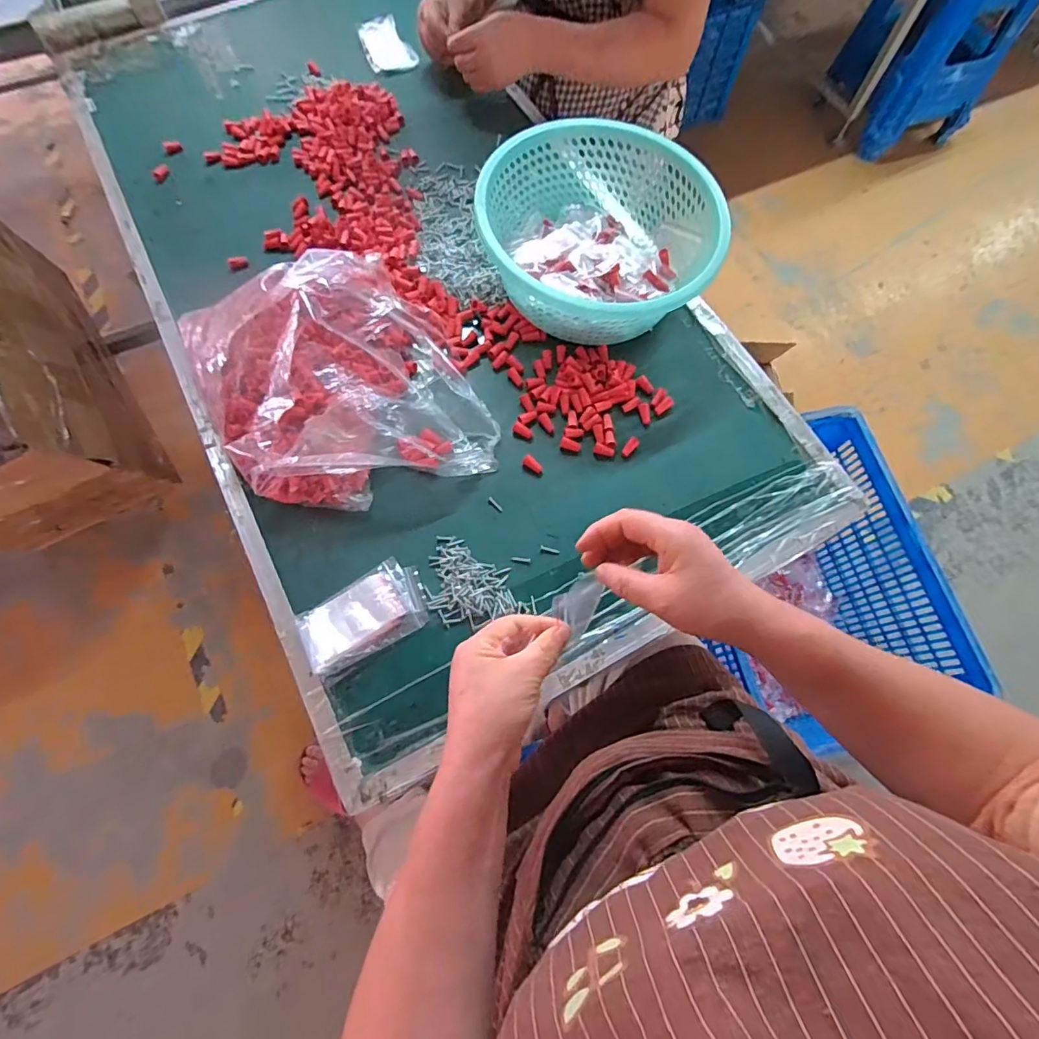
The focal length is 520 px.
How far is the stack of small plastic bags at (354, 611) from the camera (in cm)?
50.7
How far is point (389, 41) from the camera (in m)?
0.799
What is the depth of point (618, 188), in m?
0.555
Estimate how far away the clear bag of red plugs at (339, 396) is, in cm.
55.9
